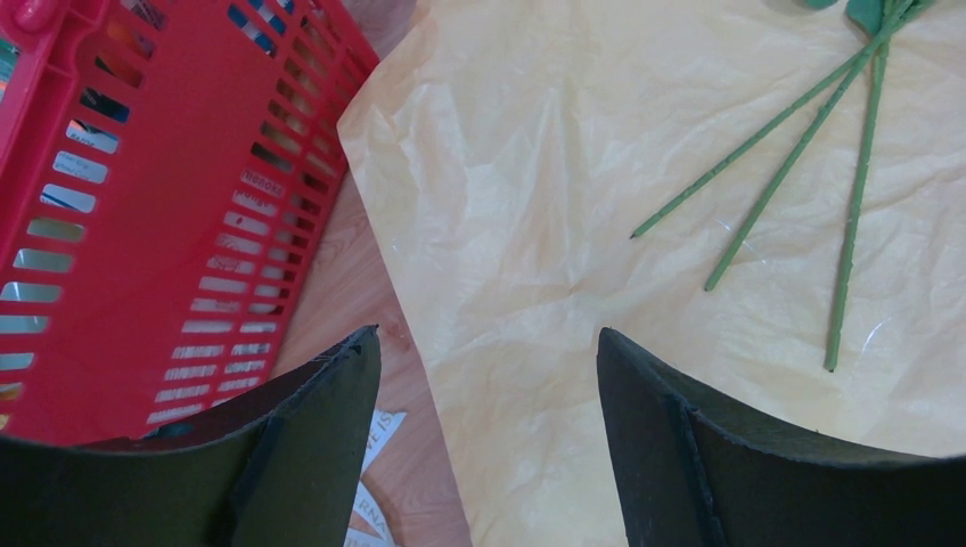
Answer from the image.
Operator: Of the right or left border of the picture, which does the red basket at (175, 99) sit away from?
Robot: Right
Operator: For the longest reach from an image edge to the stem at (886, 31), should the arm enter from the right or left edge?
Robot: Left
